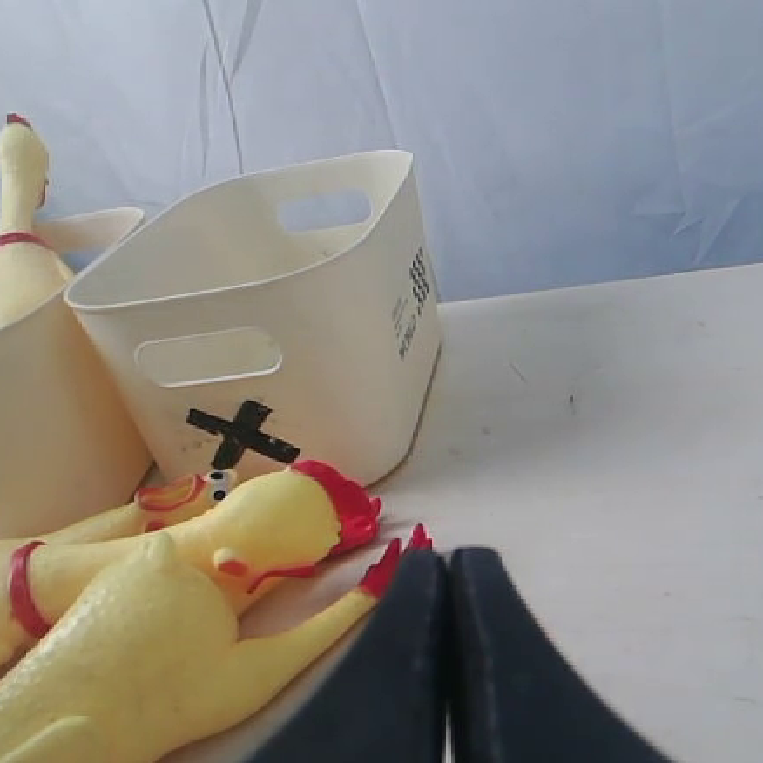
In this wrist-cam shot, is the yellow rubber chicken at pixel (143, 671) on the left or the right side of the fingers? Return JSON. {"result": "left"}
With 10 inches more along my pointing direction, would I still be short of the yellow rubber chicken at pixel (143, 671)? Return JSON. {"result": false}
